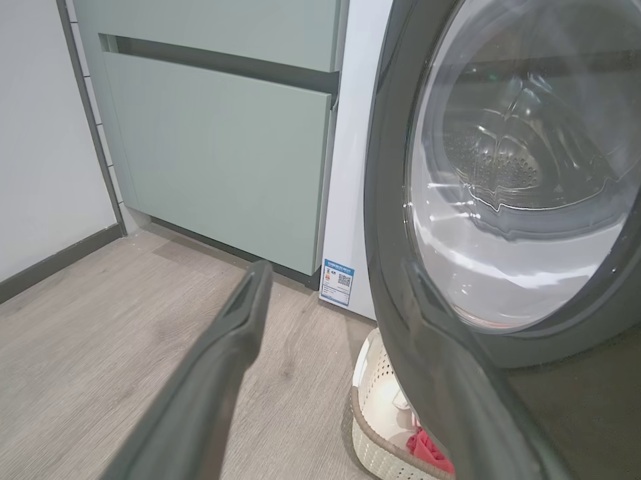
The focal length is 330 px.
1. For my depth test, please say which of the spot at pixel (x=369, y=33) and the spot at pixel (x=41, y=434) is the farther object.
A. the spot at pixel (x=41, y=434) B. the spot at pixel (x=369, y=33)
A
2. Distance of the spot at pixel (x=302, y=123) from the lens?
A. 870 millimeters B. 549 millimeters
B
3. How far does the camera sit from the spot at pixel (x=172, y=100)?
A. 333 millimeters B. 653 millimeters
B
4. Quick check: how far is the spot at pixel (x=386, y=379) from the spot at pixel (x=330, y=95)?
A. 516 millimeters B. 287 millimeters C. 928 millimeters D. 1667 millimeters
A
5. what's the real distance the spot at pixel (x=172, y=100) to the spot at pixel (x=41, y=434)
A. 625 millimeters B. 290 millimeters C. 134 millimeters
A
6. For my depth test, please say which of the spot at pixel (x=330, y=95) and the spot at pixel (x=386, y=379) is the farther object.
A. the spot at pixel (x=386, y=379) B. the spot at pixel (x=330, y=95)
A
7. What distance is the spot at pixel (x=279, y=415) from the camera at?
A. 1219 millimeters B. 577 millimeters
B
